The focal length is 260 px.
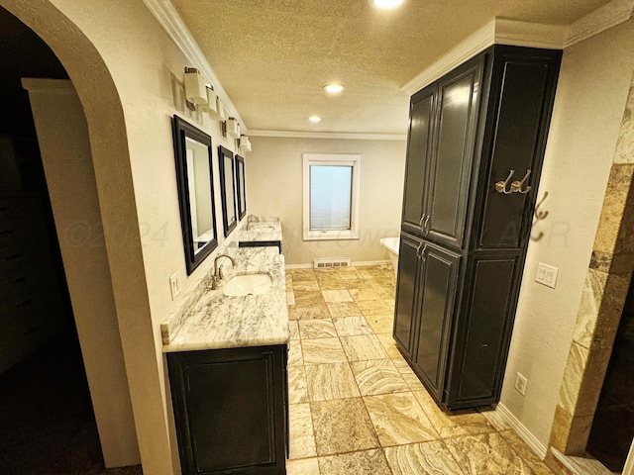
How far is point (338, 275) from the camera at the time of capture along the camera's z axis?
455 centimetres

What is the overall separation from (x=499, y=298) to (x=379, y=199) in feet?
11.1

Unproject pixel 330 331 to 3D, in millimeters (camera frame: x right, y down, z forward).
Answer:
(146, 1019, 2869)

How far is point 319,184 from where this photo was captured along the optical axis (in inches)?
186

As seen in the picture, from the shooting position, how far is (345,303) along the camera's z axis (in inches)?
139

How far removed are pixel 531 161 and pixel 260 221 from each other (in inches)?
148

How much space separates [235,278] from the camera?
6.99 ft

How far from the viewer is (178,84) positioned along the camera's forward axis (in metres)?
1.42

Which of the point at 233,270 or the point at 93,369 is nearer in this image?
the point at 93,369

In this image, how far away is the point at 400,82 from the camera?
6.98 feet

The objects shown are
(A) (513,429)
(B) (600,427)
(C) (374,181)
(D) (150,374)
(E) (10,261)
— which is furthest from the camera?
(C) (374,181)

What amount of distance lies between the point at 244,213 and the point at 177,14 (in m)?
2.78

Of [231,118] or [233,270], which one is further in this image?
[231,118]

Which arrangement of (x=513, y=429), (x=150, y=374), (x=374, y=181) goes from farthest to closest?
(x=374, y=181) > (x=513, y=429) > (x=150, y=374)

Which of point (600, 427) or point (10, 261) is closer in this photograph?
point (600, 427)

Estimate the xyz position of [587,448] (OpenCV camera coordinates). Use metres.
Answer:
(1.49, 1.16, 1.45)

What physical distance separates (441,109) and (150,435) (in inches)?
96.1

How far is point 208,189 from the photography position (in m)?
1.97

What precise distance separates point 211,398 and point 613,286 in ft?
6.50

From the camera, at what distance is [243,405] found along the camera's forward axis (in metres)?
1.30

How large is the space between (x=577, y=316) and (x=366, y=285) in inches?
113

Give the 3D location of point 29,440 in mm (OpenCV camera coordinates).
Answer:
(-1719, 1216, 1575)

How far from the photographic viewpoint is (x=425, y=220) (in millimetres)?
1971
